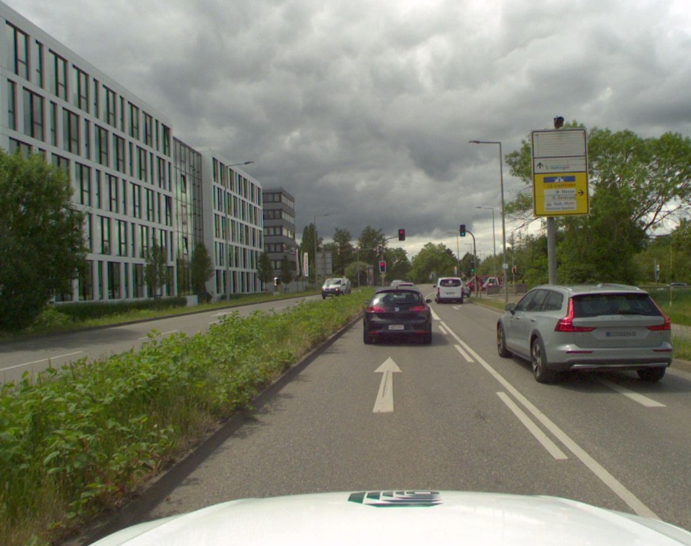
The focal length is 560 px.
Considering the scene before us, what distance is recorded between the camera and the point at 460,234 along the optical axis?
45.6m

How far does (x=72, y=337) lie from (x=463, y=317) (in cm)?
1450

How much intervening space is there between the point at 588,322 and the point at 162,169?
55.8 metres

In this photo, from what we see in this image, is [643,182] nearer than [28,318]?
No

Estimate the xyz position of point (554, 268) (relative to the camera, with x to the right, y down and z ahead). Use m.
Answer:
(15.00, -0.30, 38.80)

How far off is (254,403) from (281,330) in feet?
19.4

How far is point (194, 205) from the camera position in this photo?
71172mm

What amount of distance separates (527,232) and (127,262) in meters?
33.0

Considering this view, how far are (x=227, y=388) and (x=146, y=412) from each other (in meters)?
1.20

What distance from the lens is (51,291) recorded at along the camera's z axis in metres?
20.2

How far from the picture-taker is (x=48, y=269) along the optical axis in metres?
18.7

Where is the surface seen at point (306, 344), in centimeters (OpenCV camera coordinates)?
(-77, 145, 1162)

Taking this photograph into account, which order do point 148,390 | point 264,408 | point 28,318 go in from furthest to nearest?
1. point 28,318
2. point 264,408
3. point 148,390

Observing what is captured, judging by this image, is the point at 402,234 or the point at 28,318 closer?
the point at 28,318

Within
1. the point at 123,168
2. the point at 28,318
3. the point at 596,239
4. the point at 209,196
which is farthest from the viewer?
the point at 209,196

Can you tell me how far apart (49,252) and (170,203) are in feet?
135

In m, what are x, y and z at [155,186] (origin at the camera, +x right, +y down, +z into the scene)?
(-17.92, -8.11, 54.99)

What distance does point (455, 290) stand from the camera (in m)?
38.3

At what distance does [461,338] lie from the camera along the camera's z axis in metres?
14.7

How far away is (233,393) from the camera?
247 inches

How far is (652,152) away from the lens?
35.6 meters

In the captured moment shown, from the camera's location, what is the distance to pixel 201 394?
617 cm

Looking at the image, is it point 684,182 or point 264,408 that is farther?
point 684,182
